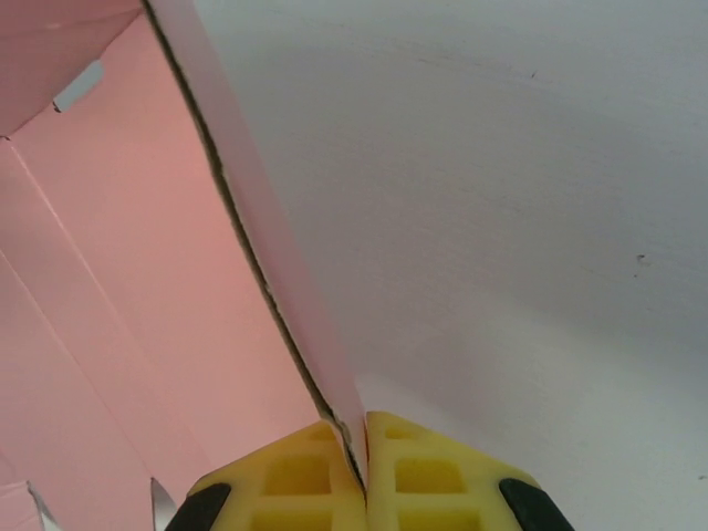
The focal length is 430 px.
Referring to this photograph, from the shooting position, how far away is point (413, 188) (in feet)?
0.67

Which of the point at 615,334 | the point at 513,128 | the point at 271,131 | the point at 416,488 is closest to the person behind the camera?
the point at 416,488

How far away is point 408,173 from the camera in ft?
0.68

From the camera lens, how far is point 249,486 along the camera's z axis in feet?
0.21

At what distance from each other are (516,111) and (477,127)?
0.02 meters

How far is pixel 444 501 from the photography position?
60 millimetres

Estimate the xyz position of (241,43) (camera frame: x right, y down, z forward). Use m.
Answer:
(-0.067, -0.130, 0.251)

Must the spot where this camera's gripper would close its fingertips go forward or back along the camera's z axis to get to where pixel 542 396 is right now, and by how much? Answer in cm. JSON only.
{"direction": "forward", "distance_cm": 8.2}

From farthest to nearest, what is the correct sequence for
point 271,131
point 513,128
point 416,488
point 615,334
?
1. point 271,131
2. point 513,128
3. point 615,334
4. point 416,488

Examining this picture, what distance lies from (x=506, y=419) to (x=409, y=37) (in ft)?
0.61

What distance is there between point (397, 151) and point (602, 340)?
4.82 inches

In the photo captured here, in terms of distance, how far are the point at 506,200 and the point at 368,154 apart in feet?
0.23

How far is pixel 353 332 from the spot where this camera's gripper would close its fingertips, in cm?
11.2

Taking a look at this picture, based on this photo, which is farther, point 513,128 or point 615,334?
point 513,128

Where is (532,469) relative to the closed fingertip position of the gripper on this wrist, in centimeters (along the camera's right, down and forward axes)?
(7.0, 4.7, 8.0)

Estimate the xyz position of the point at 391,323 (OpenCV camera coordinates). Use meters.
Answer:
(0.016, 0.027, 0.200)

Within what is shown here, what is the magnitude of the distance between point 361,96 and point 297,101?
3.7 centimetres

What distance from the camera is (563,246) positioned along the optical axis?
18.1 cm

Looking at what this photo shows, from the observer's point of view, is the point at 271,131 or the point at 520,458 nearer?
the point at 520,458

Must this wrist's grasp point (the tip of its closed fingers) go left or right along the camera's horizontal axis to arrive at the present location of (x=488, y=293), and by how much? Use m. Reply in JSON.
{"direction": "right", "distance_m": 0.056}

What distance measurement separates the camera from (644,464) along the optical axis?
161mm

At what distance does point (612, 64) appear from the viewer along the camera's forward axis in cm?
18.4

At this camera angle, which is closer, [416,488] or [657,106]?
[416,488]

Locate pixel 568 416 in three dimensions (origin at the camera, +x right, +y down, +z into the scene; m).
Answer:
(0.085, 0.061, 0.172)

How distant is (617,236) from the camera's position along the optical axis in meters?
0.17

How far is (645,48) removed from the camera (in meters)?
0.18

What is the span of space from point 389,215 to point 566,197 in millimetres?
78
